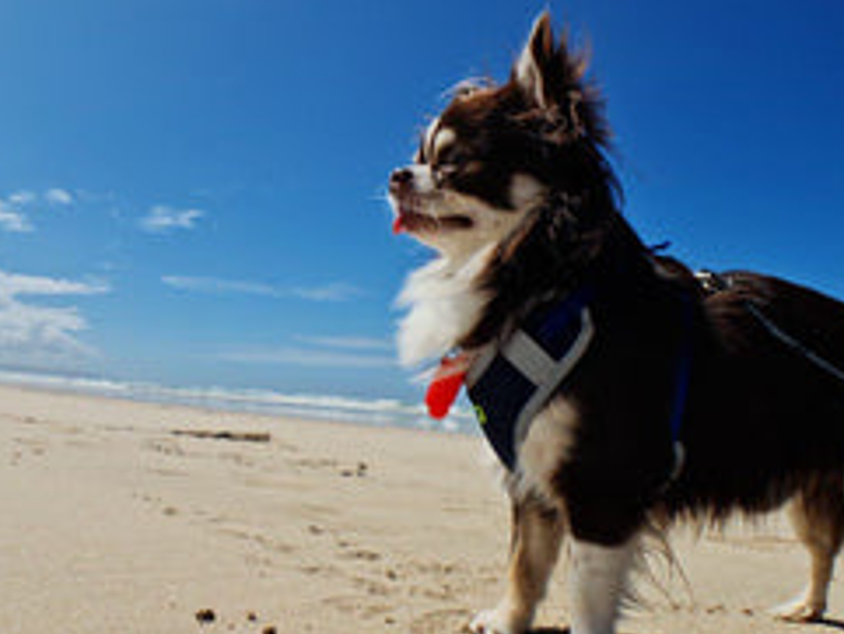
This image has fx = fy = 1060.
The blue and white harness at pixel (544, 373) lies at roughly 0.504 m from the camera.
